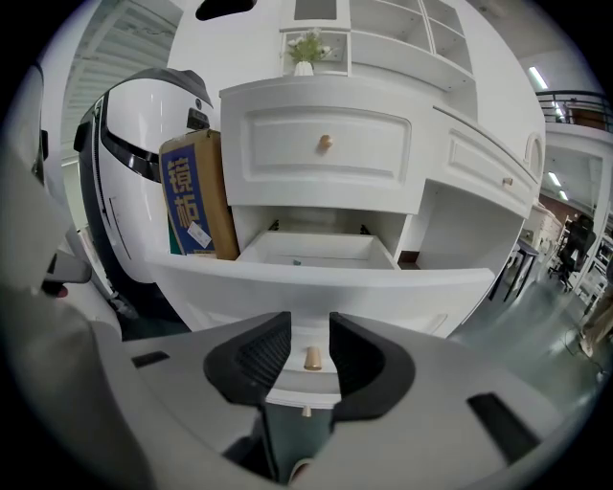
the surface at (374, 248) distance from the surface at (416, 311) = 29cm
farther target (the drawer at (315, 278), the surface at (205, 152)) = the surface at (205, 152)
